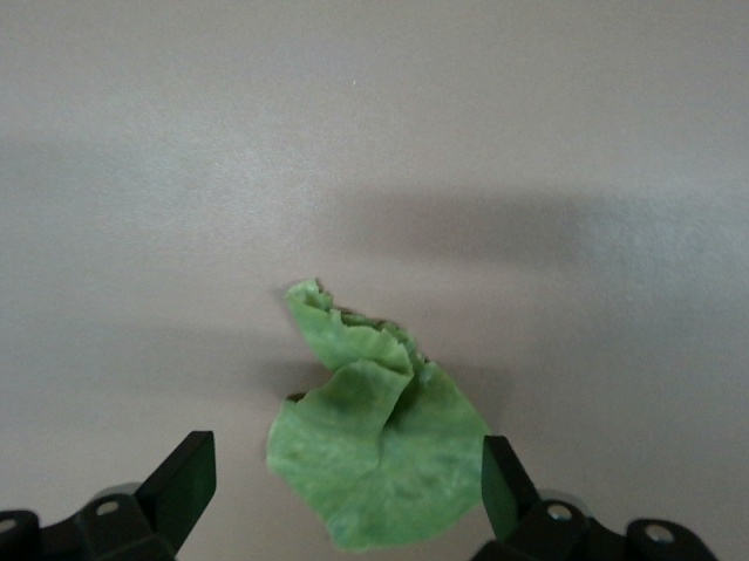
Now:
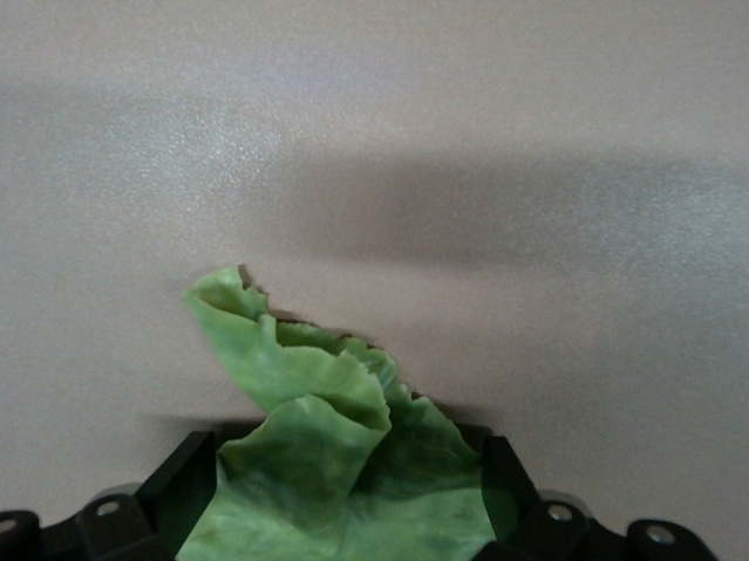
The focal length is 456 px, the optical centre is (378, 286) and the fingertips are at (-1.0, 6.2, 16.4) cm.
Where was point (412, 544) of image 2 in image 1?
[427, 460]
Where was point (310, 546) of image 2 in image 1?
[359, 461]
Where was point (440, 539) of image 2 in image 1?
[445, 456]
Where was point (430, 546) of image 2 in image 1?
[439, 461]
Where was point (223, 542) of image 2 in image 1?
[303, 460]
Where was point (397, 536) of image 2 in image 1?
[417, 455]
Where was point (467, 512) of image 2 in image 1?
[463, 439]
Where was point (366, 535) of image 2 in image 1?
[396, 454]
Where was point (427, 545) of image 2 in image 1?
[437, 460]
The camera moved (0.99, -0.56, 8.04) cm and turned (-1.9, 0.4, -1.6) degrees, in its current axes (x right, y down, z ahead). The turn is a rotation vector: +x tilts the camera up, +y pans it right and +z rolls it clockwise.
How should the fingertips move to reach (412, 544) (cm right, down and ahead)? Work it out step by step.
Match in image 1: (427, 460)
Lens distortion: small
Without the rotation = (427, 460) rotated by (1.9, -0.4, 1.6) degrees = (419, 444)
Disparity in y = 444 - 544 = -100 px
Pixels from centre = 444 - 286 = 158 px
Depth = (focal length · move down - pixels from centre · move ahead) / disparity = (456 · (-0.56) - 158 · 8.04) / (-100) = (-255.36 - 1270.32) / (-100) = -1525.68 / (-100) = 15.3 cm
Right of the camera = (x - centre x) · depth / focal length = (412 - 378) · 15.3 / 456 = 1.1 cm
Down from the camera = (y - centre y) · depth / focal length = (544 - 286) · 15.3 / 456 = 8.7 cm
From the fingertips = (right, down, depth) - fingertips = (1.1, 8.7, 15.3) - (-1.0, 6.2, 16.4) = (2.1, 2.5, -1.1) cm
Would closing now pinch that exact spot? no
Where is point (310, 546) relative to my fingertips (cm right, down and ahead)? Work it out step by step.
Match in image 1: (359, 461)
Lens distortion: small
Without the rotation = (359, 461) rotated by (1.9, -0.4, 1.6) degrees = (351, 443)
Disparity in y = 443 - 546 = -103 px
Pixels from centre = 443 - 286 = 157 px
Depth = (focal length · move down - pixels from centre · move ahead) / disparity = (456 · (-0.56) - 157 · 8.04) / (-103) = (-255.36 - 1262.28) / (-103) = -1517.64 / (-103) = 14.7 cm
Right of the camera = (x - centre x) · depth / focal length = (310 - 378) · 14.7 / 456 = -2.2 cm
Down from the camera = (y - centre y) · depth / focal length = (546 - 286) · 14.7 / 456 = 8.4 cm
From the fingertips = (right, down, depth) - fingertips = (-2.2, 8.4, 14.7) - (-1.0, 6.2, 16.4) = (-1.2, 2.2, -1.7) cm
Would closing now pinch that exact spot? no
